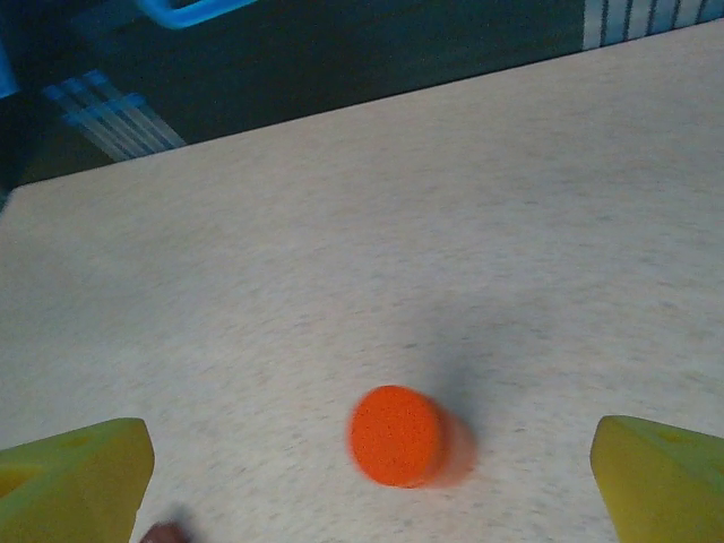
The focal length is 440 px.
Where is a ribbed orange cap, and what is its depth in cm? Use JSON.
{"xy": [396, 424], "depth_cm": 22.9}
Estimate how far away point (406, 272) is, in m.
0.393
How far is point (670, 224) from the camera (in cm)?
32.5
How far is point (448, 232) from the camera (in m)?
0.394
